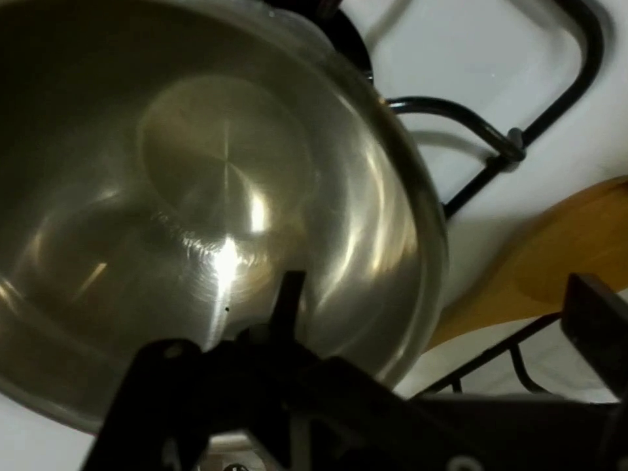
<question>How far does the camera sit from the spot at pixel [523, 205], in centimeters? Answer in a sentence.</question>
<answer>Relative to the camera, the spot at pixel [523, 205] sits at a depth of 24.7 cm.</answer>
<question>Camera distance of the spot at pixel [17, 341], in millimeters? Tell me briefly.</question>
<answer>The depth of the spot at pixel [17, 341] is 188 mm.</answer>
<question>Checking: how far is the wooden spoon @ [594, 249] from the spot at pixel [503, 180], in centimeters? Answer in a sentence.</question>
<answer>The direct distance between the wooden spoon @ [594, 249] and the spot at pixel [503, 180] works out to 6.2 cm.</answer>
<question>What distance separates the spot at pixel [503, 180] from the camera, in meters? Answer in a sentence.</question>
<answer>The camera is separated from the spot at pixel [503, 180] by 0.240 m.</answer>
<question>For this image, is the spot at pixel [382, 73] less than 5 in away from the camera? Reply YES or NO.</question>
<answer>NO.</answer>
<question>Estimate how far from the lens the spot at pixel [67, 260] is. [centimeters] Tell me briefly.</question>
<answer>The spot at pixel [67, 260] sits 19.7 cm from the camera.</answer>
